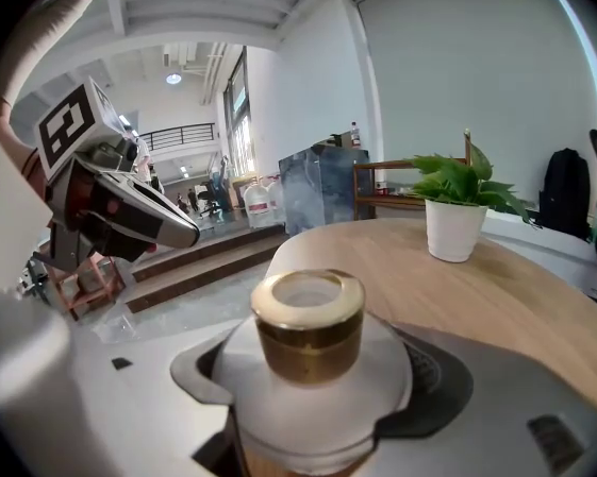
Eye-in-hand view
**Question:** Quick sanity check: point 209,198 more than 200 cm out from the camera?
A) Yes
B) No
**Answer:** A

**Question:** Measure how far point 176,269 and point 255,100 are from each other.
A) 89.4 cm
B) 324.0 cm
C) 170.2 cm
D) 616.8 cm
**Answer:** B

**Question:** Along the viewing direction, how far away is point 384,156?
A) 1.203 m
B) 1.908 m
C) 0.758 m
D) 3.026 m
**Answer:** A

